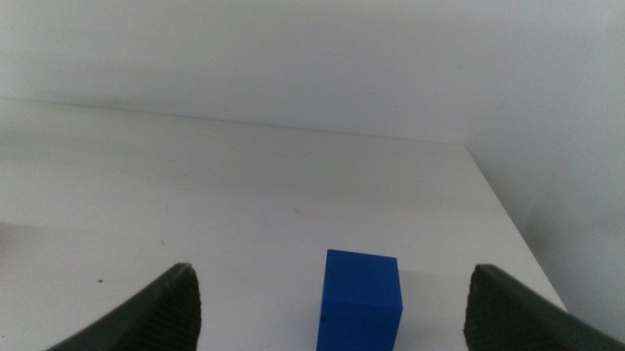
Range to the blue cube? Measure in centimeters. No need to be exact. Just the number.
27
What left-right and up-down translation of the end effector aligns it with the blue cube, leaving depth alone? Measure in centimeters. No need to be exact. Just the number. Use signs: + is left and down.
(-2, +9)
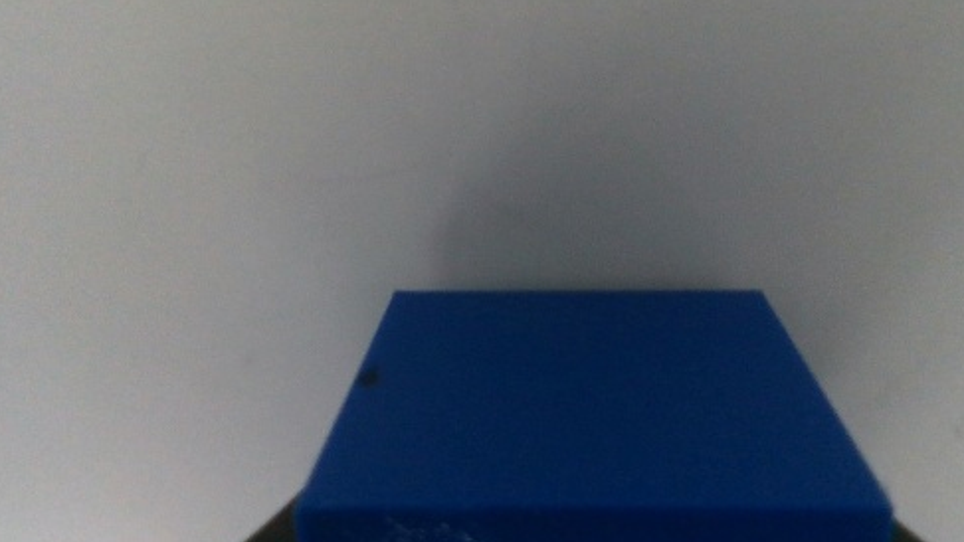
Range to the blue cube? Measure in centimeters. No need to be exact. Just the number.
8
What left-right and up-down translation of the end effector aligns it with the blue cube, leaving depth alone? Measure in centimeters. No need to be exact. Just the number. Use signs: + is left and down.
(+0, -3)
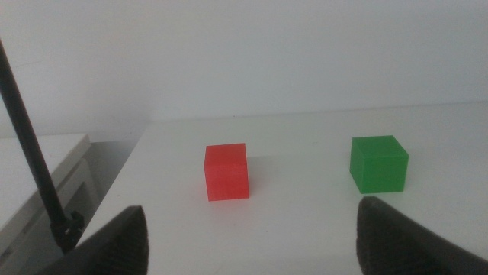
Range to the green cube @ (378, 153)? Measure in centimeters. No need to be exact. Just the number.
39
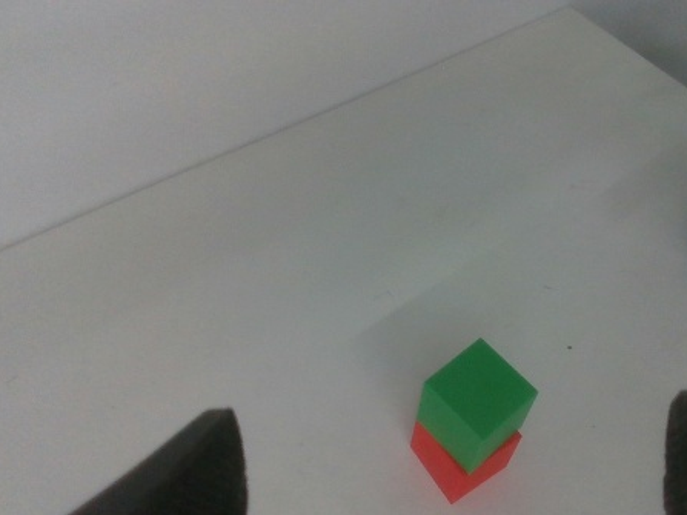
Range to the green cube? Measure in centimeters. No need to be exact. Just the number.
40
